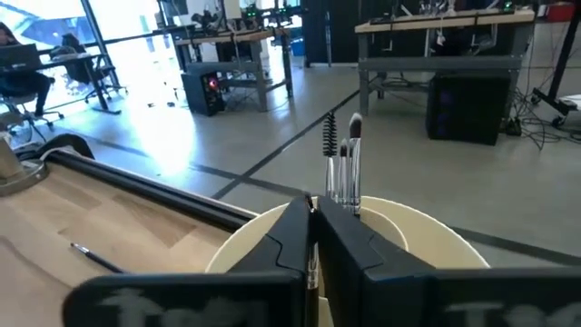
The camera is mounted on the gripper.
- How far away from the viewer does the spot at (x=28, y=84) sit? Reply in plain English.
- The depth is 3.52 meters.
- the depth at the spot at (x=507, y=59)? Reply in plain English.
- Its depth is about 2.05 meters.
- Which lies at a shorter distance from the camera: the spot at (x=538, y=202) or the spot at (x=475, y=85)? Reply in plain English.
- That's the spot at (x=538, y=202).
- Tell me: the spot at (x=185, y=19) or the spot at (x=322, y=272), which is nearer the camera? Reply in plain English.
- The spot at (x=322, y=272) is closer to the camera.
